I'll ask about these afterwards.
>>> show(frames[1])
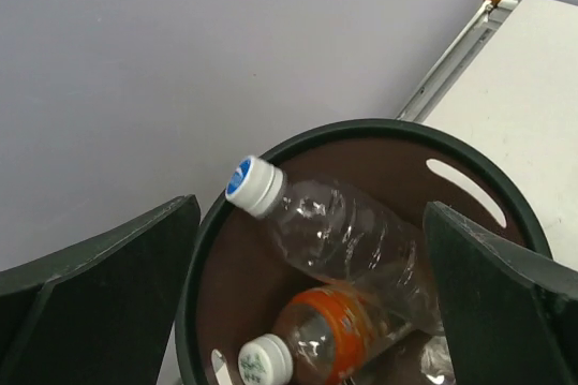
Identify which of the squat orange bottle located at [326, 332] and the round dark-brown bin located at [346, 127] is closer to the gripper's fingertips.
The round dark-brown bin.
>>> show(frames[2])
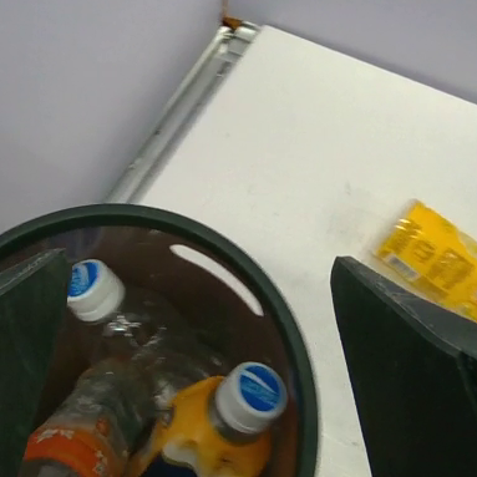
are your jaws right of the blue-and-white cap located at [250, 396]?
No.
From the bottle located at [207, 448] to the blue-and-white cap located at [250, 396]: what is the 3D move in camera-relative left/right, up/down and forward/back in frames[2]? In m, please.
0.02m right, then 0.03m up, then 0.01m back.
